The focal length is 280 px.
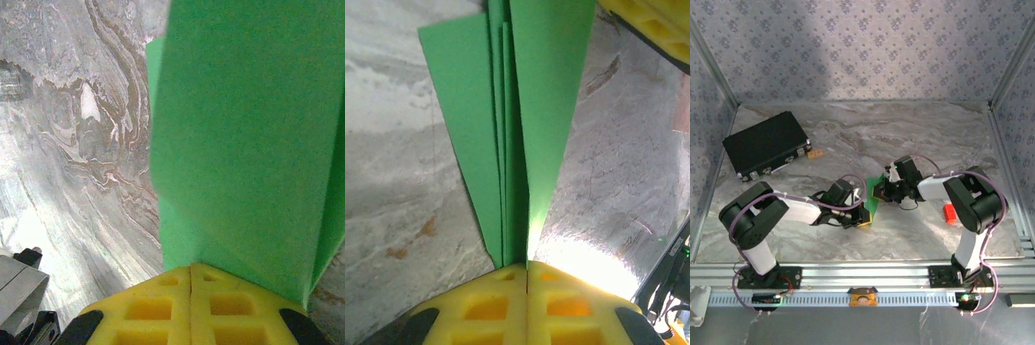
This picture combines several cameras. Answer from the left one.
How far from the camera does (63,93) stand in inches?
6.36

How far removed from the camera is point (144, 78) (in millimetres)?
98

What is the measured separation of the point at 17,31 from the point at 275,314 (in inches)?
9.48

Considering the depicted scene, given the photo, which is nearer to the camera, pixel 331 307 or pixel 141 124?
pixel 331 307

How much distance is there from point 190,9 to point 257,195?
0.050 metres

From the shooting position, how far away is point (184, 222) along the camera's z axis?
91mm

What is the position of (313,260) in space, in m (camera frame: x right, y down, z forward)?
(0.031, 0.019, 0.059)

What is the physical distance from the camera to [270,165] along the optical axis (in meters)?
0.062

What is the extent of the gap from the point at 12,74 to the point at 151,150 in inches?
8.52

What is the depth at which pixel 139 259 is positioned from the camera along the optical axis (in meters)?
0.129

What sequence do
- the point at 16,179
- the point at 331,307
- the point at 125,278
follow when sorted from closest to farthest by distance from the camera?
the point at 331,307 → the point at 125,278 → the point at 16,179

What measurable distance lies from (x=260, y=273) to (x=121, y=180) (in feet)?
0.248

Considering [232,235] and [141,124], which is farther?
[141,124]

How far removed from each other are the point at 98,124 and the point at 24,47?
4.65 inches

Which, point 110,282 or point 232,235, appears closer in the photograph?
point 232,235

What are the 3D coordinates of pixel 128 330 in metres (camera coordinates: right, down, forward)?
(-0.009, 0.033, 0.058)

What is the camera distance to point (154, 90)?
0.090 meters

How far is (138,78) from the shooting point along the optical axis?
10.0 centimetres

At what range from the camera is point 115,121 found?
12.0 centimetres

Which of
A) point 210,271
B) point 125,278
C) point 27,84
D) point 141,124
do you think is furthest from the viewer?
point 27,84

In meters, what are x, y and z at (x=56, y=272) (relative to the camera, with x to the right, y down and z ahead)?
(-0.111, 0.096, 0.275)

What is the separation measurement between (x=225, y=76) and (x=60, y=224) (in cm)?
19.7

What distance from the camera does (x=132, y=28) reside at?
9.7 centimetres
